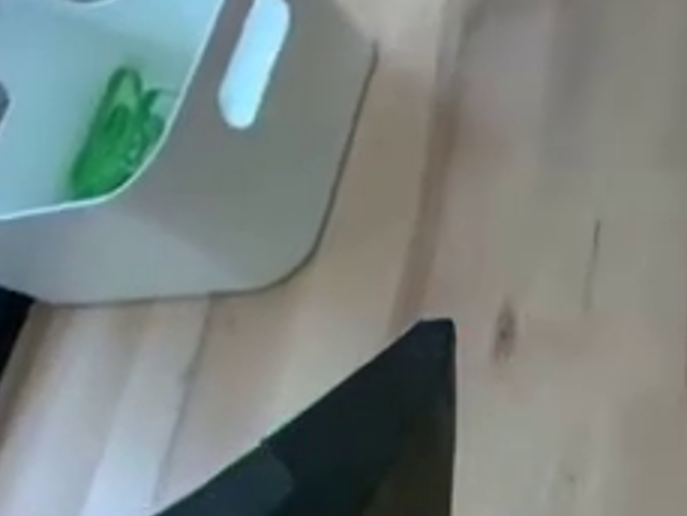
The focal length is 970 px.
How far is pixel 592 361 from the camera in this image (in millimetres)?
275

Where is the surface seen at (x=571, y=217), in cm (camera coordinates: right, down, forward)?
(7.3, -1.3, 30.3)

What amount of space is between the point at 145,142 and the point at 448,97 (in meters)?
0.177

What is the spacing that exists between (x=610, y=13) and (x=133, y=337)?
0.777 feet

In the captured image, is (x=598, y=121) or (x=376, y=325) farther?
(x=376, y=325)

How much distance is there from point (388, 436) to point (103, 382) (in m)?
0.367

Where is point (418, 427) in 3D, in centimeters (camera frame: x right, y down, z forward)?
(0.6, 1.4, 8.1)

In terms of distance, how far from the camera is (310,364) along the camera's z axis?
0.351 meters

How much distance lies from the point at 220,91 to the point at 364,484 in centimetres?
28.4

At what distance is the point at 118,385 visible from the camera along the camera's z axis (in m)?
0.419

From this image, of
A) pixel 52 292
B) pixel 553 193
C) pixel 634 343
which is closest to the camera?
pixel 634 343

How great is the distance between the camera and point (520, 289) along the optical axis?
0.999ft

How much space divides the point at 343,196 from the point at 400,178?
2.7 cm

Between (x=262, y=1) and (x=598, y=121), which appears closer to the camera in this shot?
(x=598, y=121)

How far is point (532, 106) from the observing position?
33.7 cm

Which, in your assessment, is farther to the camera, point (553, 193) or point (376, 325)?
point (376, 325)

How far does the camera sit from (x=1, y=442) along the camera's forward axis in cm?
45.4

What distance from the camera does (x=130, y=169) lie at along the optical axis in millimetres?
482

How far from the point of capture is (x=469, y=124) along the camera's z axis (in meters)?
0.354

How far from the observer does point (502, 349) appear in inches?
11.76

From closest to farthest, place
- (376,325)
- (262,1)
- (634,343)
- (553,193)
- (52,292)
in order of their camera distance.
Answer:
(634,343)
(553,193)
(376,325)
(262,1)
(52,292)

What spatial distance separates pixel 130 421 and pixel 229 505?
0.347m

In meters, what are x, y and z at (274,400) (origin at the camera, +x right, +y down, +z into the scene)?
(-0.023, 0.050, 0.355)
